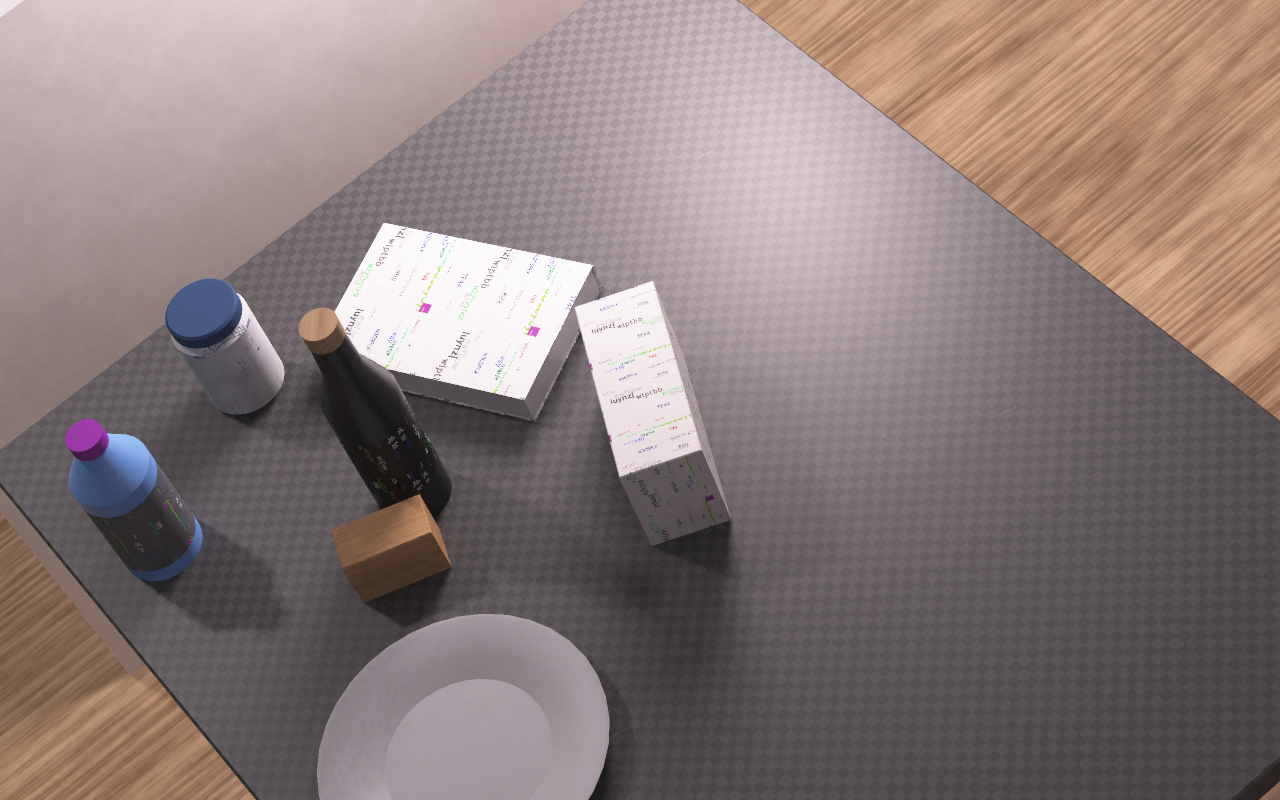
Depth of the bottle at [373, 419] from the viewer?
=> The bottle at [373, 419] sits about 220 cm away.
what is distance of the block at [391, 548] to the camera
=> About 224 cm.
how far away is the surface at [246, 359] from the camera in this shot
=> I'd say 236 cm.
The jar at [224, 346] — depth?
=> Around 234 cm.
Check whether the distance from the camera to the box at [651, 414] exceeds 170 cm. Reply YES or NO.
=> YES
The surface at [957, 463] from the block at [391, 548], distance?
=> Around 43 cm.
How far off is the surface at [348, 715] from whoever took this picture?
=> The surface at [348, 715] sits about 220 cm away.
